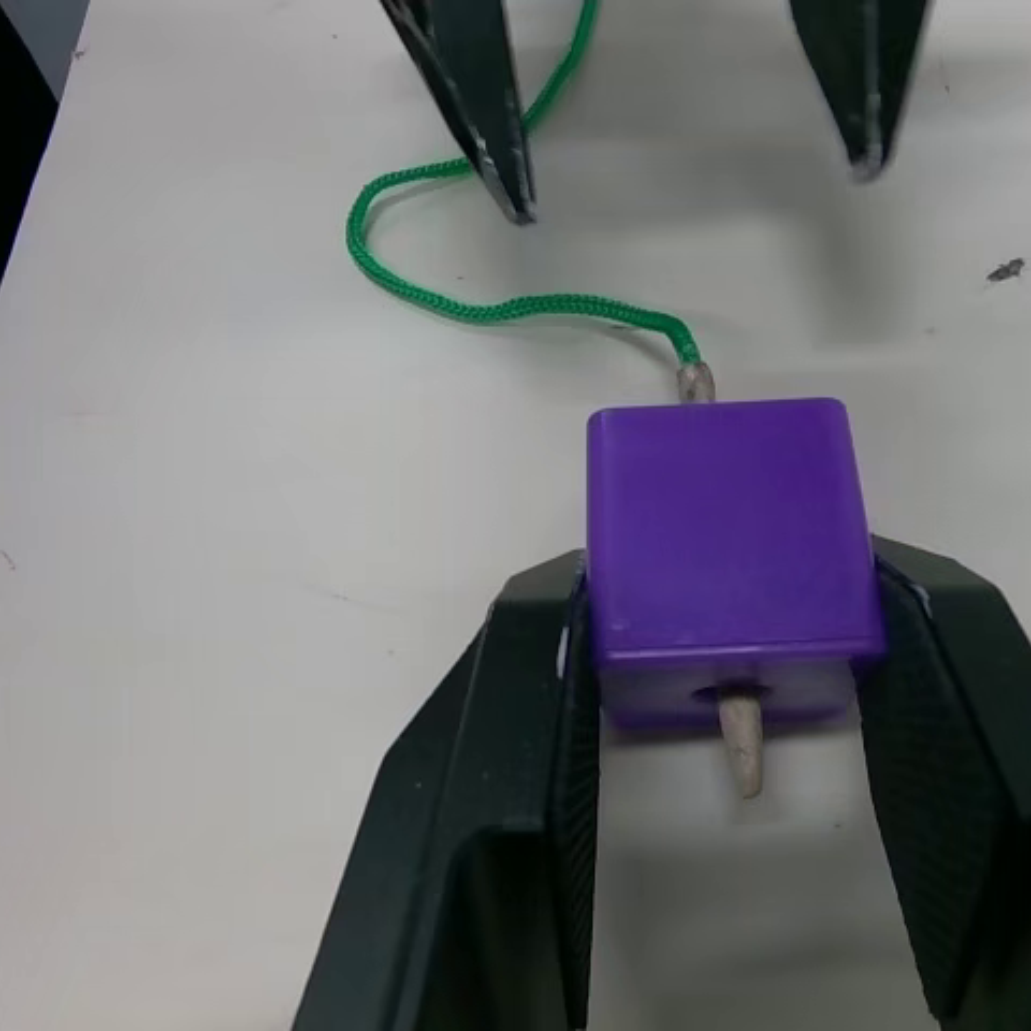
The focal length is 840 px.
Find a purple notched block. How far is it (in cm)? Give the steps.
Location: (729, 531)
Endpoints: (590, 570), (871, 556)
Size in pixels = √((871 - 590)² + (570 - 556)²) = 281 px
Actual size ≈ 2.8 cm
Depth = focal length · actual size / size in pixels = 840 · 2.8 / 281 = 8.4 cm
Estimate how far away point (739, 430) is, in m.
0.091
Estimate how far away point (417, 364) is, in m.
0.133
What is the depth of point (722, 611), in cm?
8.0
